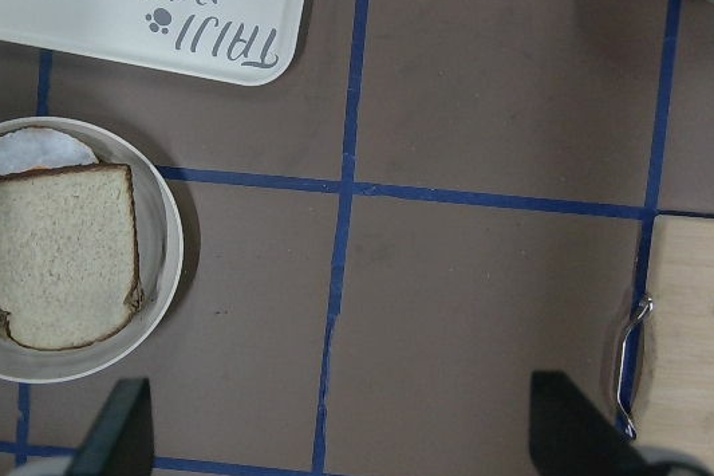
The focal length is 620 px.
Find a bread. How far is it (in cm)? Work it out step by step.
Position in the image: (56, 224)
Edge pixels: (48, 170), (69, 347)
Size in pixels = sqrt((69 - 48)^2 + (347 - 170)^2) = 178 px
Physical size: about 14.2 cm
Distance = focal length * physical size / size in pixels = 620 * 14.2 / 178 = 49.5 cm
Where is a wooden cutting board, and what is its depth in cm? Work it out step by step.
Position in the image: (677, 397)
Edge pixels: (675, 217), (675, 449)
Size in pixels = 449 - 217 = 232 px
Physical size: about 18.2 cm
Distance = focal length * physical size / size in pixels = 620 * 18.2 / 232 = 48.6 cm
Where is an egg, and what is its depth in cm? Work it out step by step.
Position in the image: (27, 149)
Edge pixels: (30, 128), (35, 168)
Size in pixels = sqrt((35 - 30)^2 + (168 - 128)^2) = 40 px
Physical size: about 3.1 cm
Distance = focal length * physical size / size in pixels = 620 * 3.1 / 40 = 48.0 cm
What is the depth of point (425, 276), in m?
0.49
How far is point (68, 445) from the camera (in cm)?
51.5
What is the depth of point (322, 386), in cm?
50.4
